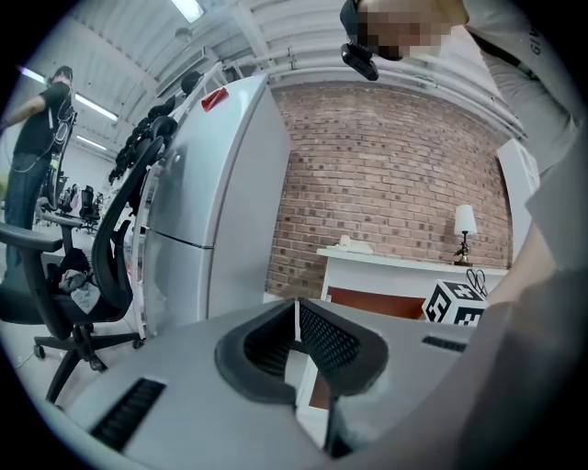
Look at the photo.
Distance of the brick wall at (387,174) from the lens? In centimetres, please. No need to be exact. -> Maybe 80 centimetres.
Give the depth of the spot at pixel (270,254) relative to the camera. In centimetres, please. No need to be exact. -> 95 centimetres.
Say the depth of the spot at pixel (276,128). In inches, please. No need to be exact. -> Estimated at 26 inches.
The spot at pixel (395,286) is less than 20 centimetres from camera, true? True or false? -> false
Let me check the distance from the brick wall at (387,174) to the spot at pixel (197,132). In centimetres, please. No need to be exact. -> That's roughly 112 centimetres.
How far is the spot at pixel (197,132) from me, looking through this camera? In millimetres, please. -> About 461 millimetres.
